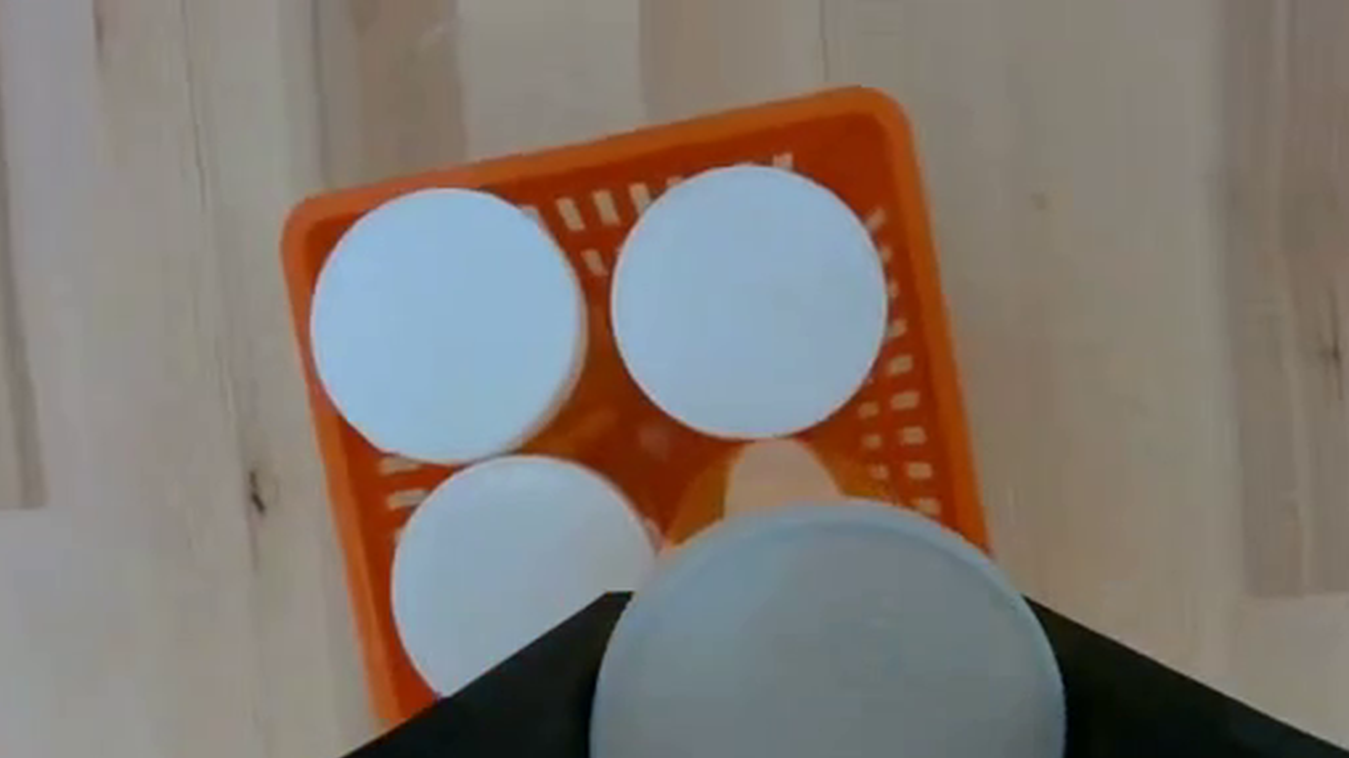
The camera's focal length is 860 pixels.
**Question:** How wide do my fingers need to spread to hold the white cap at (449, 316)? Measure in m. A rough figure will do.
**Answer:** 0.05 m

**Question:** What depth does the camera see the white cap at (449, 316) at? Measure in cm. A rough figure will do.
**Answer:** 14 cm, roughly.

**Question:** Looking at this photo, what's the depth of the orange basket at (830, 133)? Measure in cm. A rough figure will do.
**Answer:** Somewhere near 15 cm.

